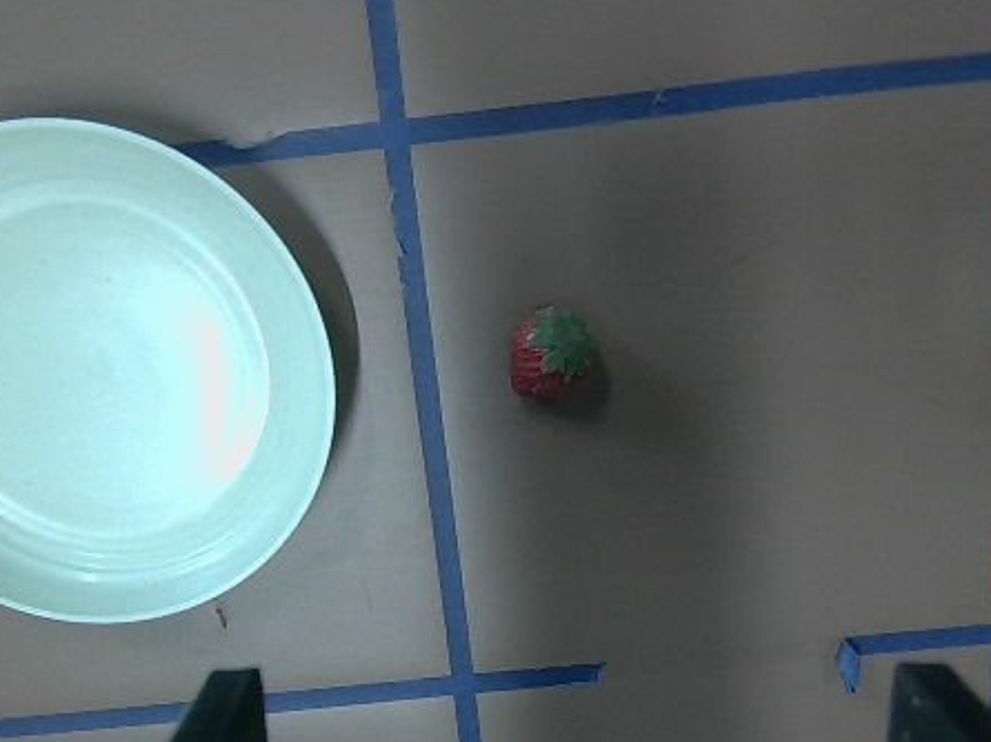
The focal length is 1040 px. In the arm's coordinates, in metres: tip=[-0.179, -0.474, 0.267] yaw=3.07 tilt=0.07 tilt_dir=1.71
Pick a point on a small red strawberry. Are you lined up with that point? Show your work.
Small red strawberry: at (554, 347)
Where the gripper would land: (535, 375)
Error right in the image ≈ 0.007 m
Error up in the image ≈ 0.011 m
Image right, in the arm's axes = (cos(yaw), sin(yaw)) = (cos(3.07), sin(3.07)) = (-0.997, 0.072)
Image up, in the arm's axes = (-sin(yaw), cos(yaw)) = (-0.072, -0.997)
Move = error right × image right + error up × image up = 0.007 × (-0.997, 0.072) + 0.011 × (-0.072, -0.997) = (-0.008, -0.010) m
Target = tip + move = (-0.179, -0.474) + (-0.008, -0.010) = (-0.187, -0.484) m
Length of the move = √((-0.008)² + (-0.010)²) = 0.013 m
Lined up (within 0.02 m)? 0.013 < 0.02, so yes
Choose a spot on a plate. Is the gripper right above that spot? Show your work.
Plate: at (74, 369)
Where the gripper would land: (535, 375)
Error right in the image ≈ -0.182 m
Error up in the image ≈ 0.001 m
Image right, in the arm's axes = (cos(yaw), sin(yaw)) = (cos(3.07), sin(3.07)) = (-0.997, 0.072)
Image up, in the arm's axes = (-sin(yaw), cos(yaw)) = (-0.072, -0.997)
Move = error right × image right + error up × image up = -0.182 × (-0.997, 0.072) + 0.001 × (-0.072, -0.997) = (0.181, -0.014) m
Target = tip + move = (-0.179, -0.474) + (0.181, -0.014) = (0.002, -0.488) m
Length of the move = √(0.181² + (-0.014)²) = 0.182 m
Lined up (within 0.02 m)? 0.182 ≥ 0.02, so no
